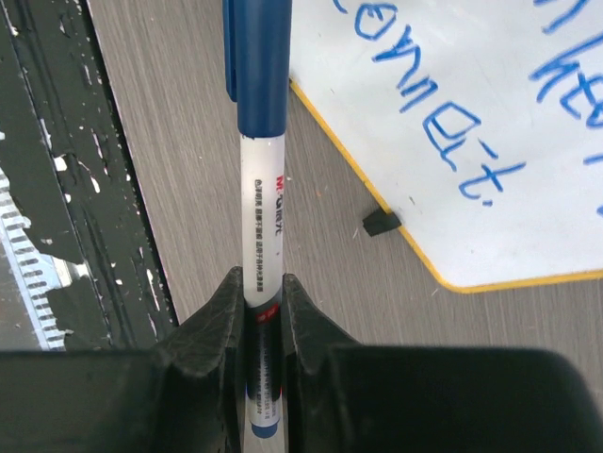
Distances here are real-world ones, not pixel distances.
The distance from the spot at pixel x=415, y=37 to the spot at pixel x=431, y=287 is 9 inches.
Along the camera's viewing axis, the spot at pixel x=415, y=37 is 10 inches out.
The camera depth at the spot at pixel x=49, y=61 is 12 inches.
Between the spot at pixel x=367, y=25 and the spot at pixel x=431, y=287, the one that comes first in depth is the spot at pixel x=367, y=25.
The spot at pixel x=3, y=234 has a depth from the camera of 13 inches.
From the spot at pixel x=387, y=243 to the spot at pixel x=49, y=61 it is 13 inches.
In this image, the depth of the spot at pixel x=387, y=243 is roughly 15 inches.
